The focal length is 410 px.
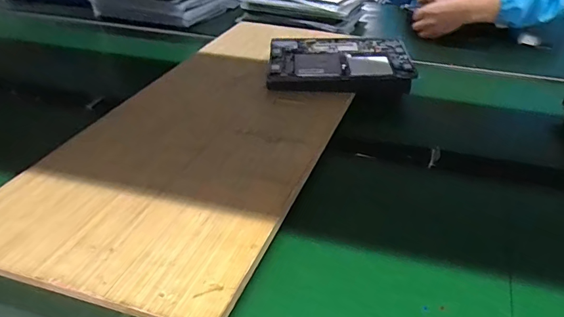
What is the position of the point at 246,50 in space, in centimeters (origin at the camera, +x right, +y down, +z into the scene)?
(-6.5, -21.3, 84.8)

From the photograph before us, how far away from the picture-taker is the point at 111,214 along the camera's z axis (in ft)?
1.662

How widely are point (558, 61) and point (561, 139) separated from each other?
0.966 metres

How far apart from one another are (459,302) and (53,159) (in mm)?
547

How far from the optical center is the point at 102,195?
1.747 ft

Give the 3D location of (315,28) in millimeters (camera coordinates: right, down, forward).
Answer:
(80, -293, 944)

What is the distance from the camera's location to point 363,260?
448mm

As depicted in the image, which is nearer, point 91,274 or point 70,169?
point 91,274

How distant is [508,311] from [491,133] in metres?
0.408

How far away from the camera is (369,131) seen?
0.721m

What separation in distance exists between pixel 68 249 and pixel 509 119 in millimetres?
675

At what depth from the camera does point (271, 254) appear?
17.98 inches

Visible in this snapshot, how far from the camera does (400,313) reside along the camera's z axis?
1.275 feet

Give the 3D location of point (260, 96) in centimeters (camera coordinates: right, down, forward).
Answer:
(-3.2, -10.3, 70.0)

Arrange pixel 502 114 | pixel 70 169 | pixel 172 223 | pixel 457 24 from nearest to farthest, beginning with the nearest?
pixel 172 223
pixel 70 169
pixel 502 114
pixel 457 24

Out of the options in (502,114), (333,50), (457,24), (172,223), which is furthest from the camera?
(457,24)

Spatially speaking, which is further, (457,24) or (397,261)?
(457,24)

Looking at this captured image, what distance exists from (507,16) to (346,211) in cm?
58.9

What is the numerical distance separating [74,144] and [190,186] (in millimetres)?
213

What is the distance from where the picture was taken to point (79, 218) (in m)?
0.509

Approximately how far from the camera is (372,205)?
1.970 ft

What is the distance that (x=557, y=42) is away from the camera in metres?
1.357

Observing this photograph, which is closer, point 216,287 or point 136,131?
point 216,287
